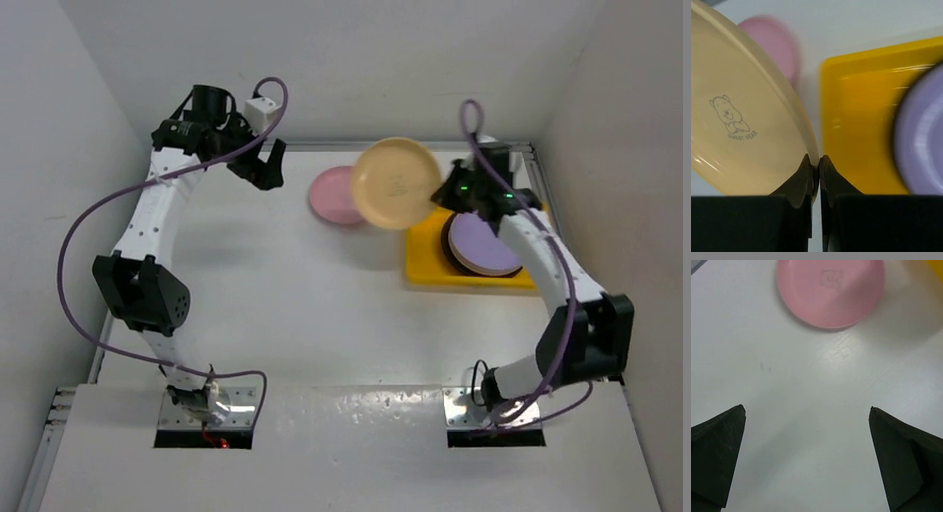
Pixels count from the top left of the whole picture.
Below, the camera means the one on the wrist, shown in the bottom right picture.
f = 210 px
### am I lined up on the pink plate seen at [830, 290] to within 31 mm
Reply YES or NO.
NO

